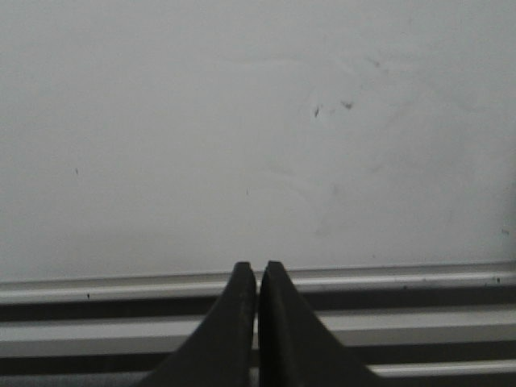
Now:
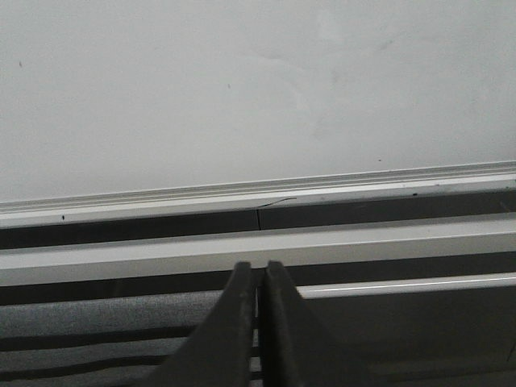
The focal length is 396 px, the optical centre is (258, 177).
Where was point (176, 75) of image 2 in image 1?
[204, 182]
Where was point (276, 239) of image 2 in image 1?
hidden
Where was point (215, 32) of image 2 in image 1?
[239, 151]
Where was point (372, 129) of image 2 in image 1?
[367, 232]
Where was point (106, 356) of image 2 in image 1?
out of view
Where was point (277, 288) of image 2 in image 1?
on the gripper
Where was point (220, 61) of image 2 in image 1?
[241, 173]
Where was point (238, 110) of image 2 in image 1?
[253, 212]
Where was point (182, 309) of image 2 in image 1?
out of view
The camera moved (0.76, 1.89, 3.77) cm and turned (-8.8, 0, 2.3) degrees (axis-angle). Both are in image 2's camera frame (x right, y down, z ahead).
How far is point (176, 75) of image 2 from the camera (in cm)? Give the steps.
Match in image 1: (204, 182)
Lens distortion: small
Corrected for the turn = (204, 182) rotated by (8.8, 0, -2.3) degrees = (203, 123)
Disparity in y = 123 − 75 = 48 px
Pixels from centre = 123 − 177 = -54 px
Depth = (focal length × move down − pixels from centre × move ahead) ÷ disparity = (396 × 1.89 − (-54) × 3.77) ÷ 48 = (748.44 − (-203.58)) ÷ 48 = 952.02 ÷ 48 = 19.8 cm
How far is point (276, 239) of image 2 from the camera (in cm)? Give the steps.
Match in image 1: hidden, so can't triangulate
Depth ≈ 26.1 cm
